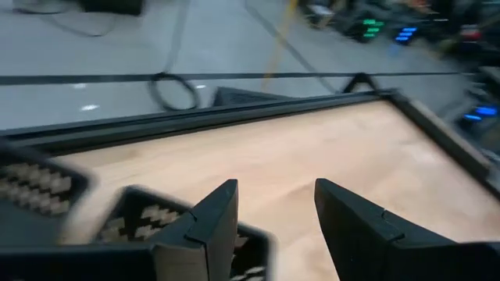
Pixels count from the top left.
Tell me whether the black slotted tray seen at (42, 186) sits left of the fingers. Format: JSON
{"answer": true}
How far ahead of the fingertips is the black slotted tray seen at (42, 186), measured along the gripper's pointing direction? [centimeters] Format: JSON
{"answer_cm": 5}
